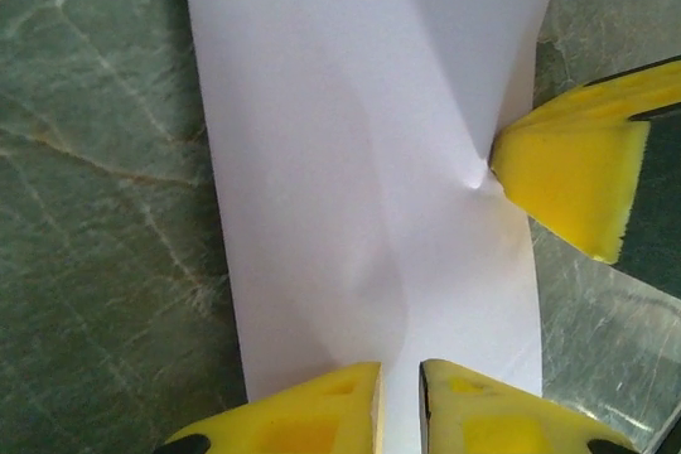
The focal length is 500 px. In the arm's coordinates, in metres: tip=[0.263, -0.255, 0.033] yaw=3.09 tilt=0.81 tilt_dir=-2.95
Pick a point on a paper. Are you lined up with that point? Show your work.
Paper: at (365, 29)
Where the gripper would land if lowered straight down: (335, 346)
Error right in the picture ≈ 0.012 m
Error up in the picture ≈ 0.065 m
Picture right, in the arm's axes = (cos(yaw), sin(yaw)) = (cos(3.09), sin(3.09)) = (-0.999, 0.052)
Picture up, in the arm's axes = (-sin(yaw), cos(yaw)) = (-0.052, -0.999)
Move = error right * picture right + error up * picture up = 0.012 * (-0.999, 0.052) + 0.065 * (-0.052, -0.999) = (-0.015, -0.064) m
Goal = tip + move = (0.263, -0.255) + (-0.015, -0.064) = (0.248, -0.319) m
Distance to move = sqrt((-0.015)^2 + (-0.064)^2) = 0.066 m
Lined up (within 0.02 m)? 0.066 >= 0.02, so no
